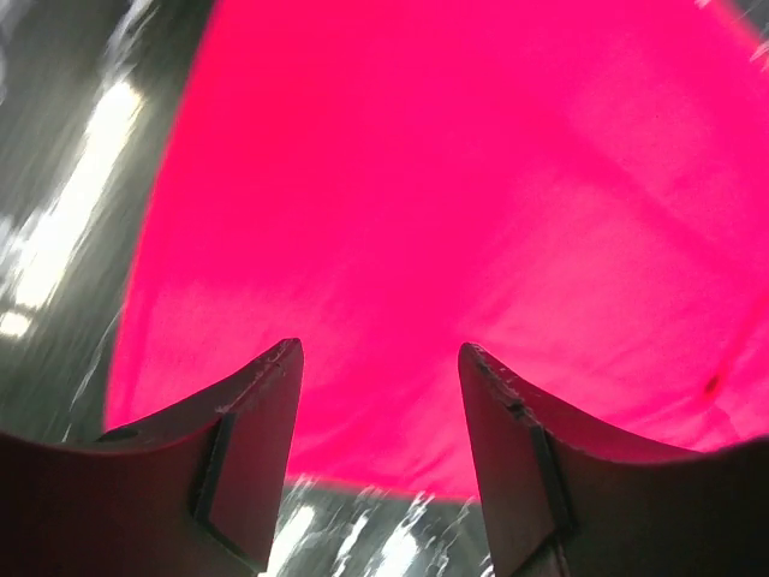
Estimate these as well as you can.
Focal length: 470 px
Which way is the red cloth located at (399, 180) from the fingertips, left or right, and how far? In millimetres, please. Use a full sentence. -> The side offset from the fingertips to the red cloth works out to 8 mm to the right.
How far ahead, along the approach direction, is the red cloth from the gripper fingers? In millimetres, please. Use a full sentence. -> Moving straight along its axis, the tool tip reaches the level of the red cloth after 109 mm.
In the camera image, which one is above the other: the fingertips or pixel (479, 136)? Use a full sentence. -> Pixel (479, 136) appears above the fingertips in the camera image.
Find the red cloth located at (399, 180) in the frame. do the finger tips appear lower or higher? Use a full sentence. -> The finger tips are lower in the frame.
